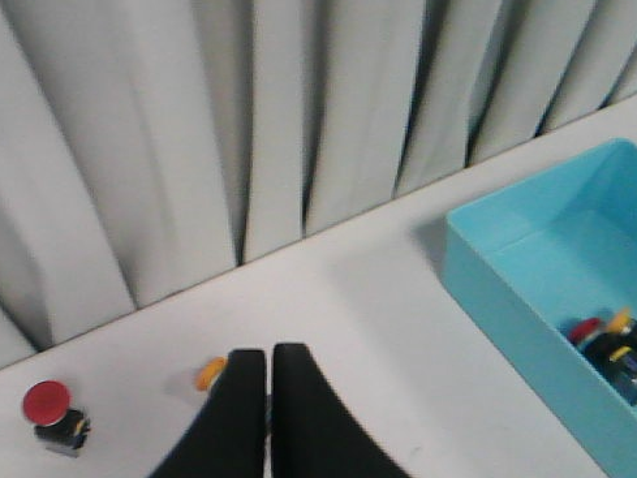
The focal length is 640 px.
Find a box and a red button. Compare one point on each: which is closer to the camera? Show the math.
Box: at (595, 236), depth ~ 71.5 cm
Red button: at (46, 400), depth ~ 52.4 cm
Compare the depths: 52.4 < 71.5
Closer: red button
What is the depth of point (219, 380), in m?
0.103
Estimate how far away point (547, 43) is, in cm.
66.8
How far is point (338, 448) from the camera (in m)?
0.079
